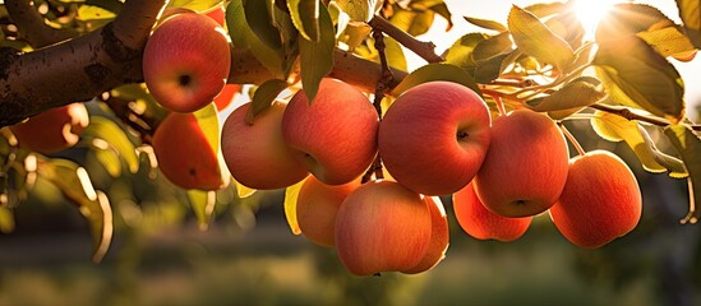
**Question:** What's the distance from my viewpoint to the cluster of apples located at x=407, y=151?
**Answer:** about 89.7 centimeters

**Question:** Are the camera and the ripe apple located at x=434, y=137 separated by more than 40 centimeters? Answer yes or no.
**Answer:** yes

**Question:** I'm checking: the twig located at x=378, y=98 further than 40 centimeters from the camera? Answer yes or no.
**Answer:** yes

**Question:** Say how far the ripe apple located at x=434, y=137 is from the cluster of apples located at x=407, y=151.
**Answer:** about 2.2 centimeters

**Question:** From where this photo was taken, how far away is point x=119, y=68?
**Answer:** about 102.8 centimeters

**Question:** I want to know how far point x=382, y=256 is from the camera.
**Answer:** about 93.6 centimeters

